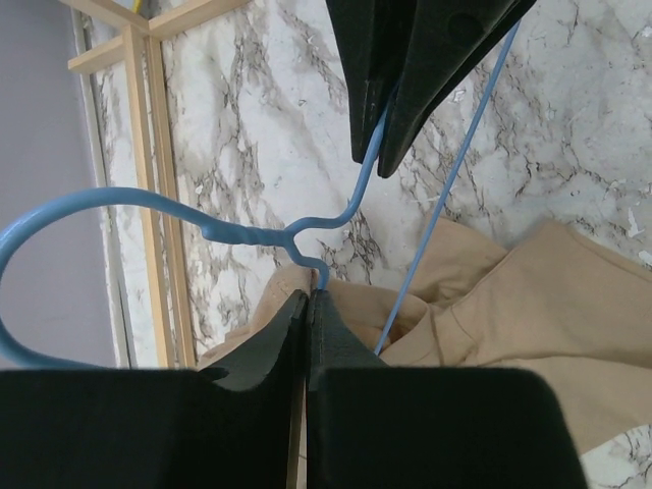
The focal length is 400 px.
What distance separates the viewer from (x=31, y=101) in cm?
47.3

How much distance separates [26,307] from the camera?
44.4 cm

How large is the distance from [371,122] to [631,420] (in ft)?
0.97

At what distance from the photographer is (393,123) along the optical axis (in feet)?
0.41

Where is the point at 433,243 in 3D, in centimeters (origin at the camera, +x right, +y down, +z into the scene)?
(8.0, -0.5, 31.0)

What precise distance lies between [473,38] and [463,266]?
0.24 metres

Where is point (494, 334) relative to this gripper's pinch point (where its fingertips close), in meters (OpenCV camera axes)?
(0.125, 0.042, 0.136)

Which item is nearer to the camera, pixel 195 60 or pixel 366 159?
pixel 366 159

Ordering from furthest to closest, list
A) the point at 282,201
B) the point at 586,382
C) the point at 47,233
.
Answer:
the point at 47,233
the point at 282,201
the point at 586,382

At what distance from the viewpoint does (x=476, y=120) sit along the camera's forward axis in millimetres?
311

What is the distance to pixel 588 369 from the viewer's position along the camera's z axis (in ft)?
0.89

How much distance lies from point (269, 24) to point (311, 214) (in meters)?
0.19

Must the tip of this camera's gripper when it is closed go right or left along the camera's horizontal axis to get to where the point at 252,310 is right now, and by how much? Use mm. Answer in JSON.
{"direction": "left", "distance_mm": 74}

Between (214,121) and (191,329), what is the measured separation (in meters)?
0.23

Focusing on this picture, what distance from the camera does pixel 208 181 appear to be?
1.430ft

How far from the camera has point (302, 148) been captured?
1.258 ft

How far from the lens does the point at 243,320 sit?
42.5cm

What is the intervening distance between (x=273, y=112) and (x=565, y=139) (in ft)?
0.84

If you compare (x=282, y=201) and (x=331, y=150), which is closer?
(x=331, y=150)

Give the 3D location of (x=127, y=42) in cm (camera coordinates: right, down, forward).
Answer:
(-21.2, -21.8, 41.5)

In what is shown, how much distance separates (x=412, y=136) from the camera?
0.14 meters

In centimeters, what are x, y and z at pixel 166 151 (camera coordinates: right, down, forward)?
(-18.3, -11.1, 44.6)

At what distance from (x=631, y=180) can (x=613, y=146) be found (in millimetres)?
27

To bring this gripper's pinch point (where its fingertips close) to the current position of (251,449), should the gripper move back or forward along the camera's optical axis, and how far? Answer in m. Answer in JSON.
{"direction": "back", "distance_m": 0.095}

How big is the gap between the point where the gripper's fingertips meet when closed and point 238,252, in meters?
0.29

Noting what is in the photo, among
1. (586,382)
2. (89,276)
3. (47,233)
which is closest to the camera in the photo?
(586,382)

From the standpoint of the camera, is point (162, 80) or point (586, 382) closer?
point (586, 382)
